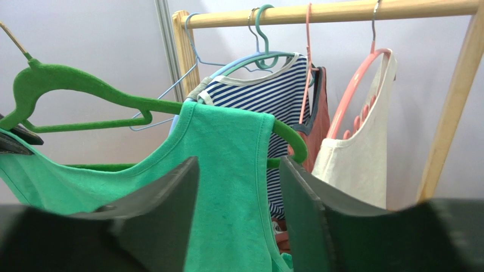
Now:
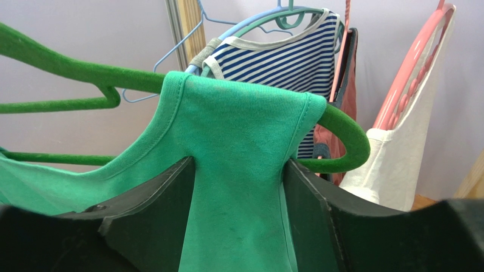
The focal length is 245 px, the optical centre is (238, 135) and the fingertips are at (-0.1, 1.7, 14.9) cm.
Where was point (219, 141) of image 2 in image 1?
[212, 147]
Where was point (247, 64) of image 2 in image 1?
[233, 96]
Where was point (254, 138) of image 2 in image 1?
[235, 143]
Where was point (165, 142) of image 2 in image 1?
[178, 147]
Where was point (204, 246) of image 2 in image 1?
[203, 232]
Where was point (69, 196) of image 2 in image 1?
[103, 192]
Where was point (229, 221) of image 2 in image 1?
[221, 209]
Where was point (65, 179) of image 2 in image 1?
[101, 179]
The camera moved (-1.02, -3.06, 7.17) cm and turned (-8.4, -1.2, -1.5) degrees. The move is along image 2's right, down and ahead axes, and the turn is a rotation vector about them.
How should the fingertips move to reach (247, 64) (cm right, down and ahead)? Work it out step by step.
Same point in image 1: (233, 96)
Lens distortion: small
With the camera's turn undone = (233, 96) rotated by (8.4, 1.2, 1.5) degrees = (240, 58)
Parallax in x = 240 - 247 = -7 px, too small to triangulate
Estimated depth: about 34.9 cm
Right of the camera = (x - centre x) * depth / focal length = (247 - 238) * 34.9 / 245 = 1.3 cm
Down from the camera = (y - centre y) * depth / focal length = (64 - 135) * 34.9 / 245 = -10.1 cm
Offset = (right, down, depth) - fingertips = (1.3, -10.1, 34.9) - (-0.1, 1.7, 14.9) = (1.4, -11.8, 20.0) cm
Between the fingers? no
